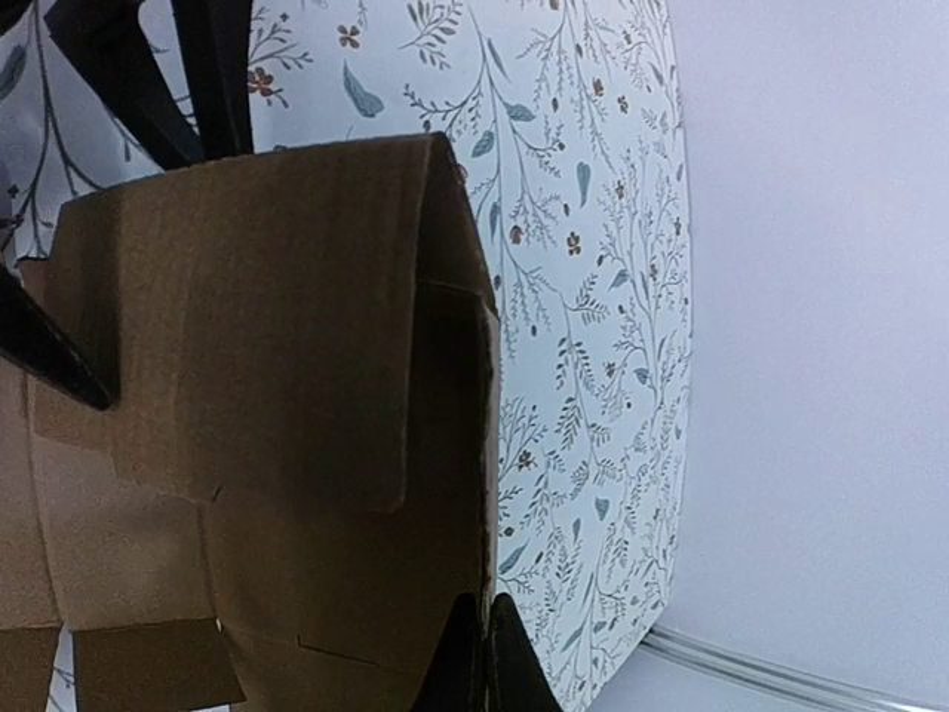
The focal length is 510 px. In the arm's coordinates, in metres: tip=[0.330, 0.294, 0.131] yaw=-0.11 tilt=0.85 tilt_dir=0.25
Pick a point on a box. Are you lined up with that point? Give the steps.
Box: at (261, 533)
Going straight down, the gripper lands at: (355, 537)
Gap right in the picture ≈ -0.015 m
Gap up in the picture ≈ -0.007 m
Picture right, in the arm's axes = (cos(yaw), sin(yaw)) = (cos(-0.11), sin(-0.11)) = (0.994, -0.110)
Picture up, in the arm's axes = (-sin(yaw), cos(yaw)) = (0.110, 0.994)
Move = gap right × picture right + gap up × picture up = -0.015 × (0.994, -0.110) + (-0.007) × (0.110, 0.994) = (-0.016, -0.005) m
Goal = tip + move = (0.330, 0.294) + (-0.016, -0.005) = (0.314, 0.289) m
Distance to move = √((-0.016)² + (-0.005)²) = 0.017 m
Lined up (within 0.02 m)? 0.017 < 0.02, so yes
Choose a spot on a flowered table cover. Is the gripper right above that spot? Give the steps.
Flowered table cover: at (555, 100)
Going straight down, the gripper lands at: (355, 537)
Gap right in the picture ≈ 0.207 m
Gap up in the picture ≈ 0.179 m
Picture right, in the arm's axes = (cos(yaw), sin(yaw)) = (cos(-0.11), sin(-0.11)) = (0.994, -0.110)
Picture up, in the arm's axes = (-sin(yaw), cos(yaw)) = (0.110, 0.994)
Move = gap right × picture right + gap up × picture up = 0.207 × (0.994, -0.110) + 0.179 × (0.110, 0.994) = (0.225, 0.155) m
Goal = tip + move = (0.330, 0.294) + (0.225, 0.155) = (0.555, 0.449) m
Distance to move = √(0.225² + 0.155²) = 0.273 m
Lined up (within 0.02 m)? 0.273 ≥ 0.02, so no
